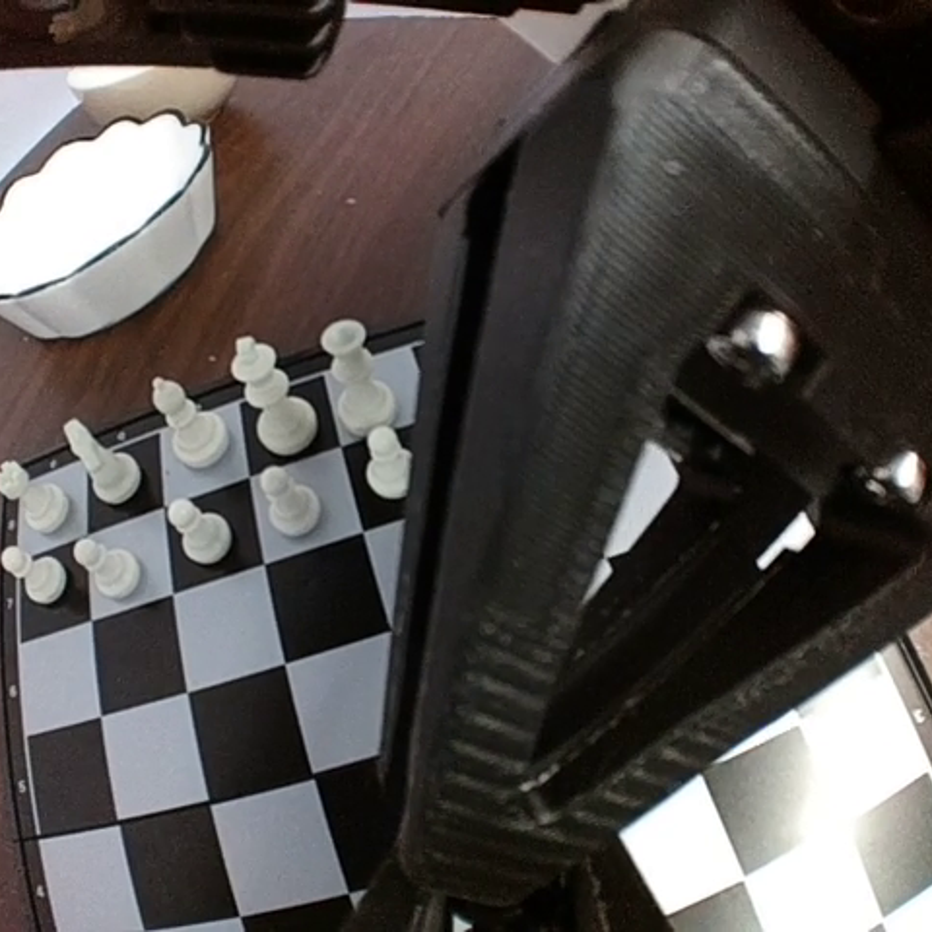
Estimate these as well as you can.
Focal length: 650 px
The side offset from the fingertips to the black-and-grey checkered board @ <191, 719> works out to 4 in to the left.
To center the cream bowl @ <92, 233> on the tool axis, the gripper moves 9 in to the left and 4 in up.
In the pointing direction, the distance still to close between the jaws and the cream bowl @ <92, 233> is 10 in.
